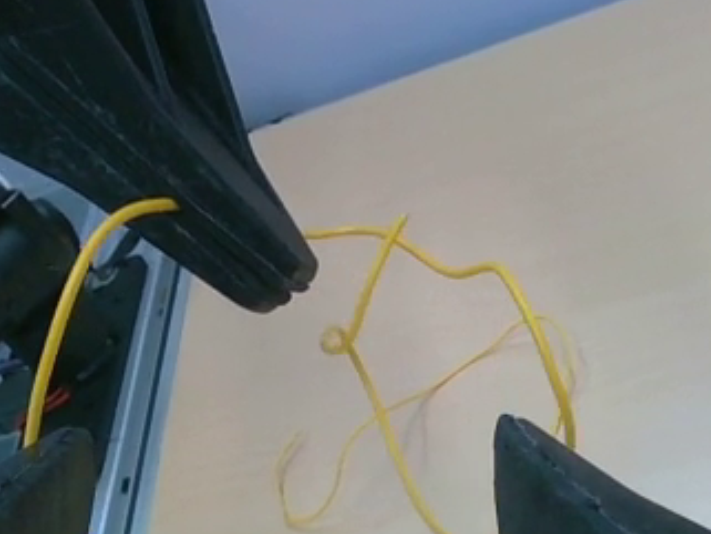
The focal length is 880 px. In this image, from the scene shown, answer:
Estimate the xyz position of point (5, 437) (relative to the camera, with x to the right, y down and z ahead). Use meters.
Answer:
(-0.246, 0.120, 0.599)

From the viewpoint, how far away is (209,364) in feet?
1.886

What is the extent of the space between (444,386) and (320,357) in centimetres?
9.0

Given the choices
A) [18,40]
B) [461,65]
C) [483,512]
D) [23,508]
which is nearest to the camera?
[23,508]

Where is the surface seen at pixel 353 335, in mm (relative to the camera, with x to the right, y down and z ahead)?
(-2, 42, 535)

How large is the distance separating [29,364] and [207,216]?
47.5 centimetres

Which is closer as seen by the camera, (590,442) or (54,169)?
(54,169)

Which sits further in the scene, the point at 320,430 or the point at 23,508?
the point at 320,430

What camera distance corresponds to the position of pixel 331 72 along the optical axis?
2.585ft

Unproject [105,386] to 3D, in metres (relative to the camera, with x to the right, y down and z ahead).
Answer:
(-0.171, 0.082, 0.588)

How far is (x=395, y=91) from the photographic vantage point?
724 millimetres

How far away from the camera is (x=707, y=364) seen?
16.98 inches

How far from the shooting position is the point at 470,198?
0.591m

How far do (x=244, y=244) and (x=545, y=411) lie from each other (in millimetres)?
323

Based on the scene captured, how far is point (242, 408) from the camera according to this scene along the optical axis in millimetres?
534

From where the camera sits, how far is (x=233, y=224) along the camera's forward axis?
0.511 feet

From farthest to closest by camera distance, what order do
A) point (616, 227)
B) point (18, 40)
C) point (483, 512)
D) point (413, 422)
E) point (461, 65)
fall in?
point (461, 65)
point (616, 227)
point (413, 422)
point (483, 512)
point (18, 40)

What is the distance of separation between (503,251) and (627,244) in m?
0.074

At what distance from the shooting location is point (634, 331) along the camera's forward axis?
46.2 cm

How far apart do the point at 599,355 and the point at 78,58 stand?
0.371 metres

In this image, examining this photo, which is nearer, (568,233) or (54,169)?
(54,169)

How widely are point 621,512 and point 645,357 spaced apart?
0.370m

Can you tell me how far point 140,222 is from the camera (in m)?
0.152
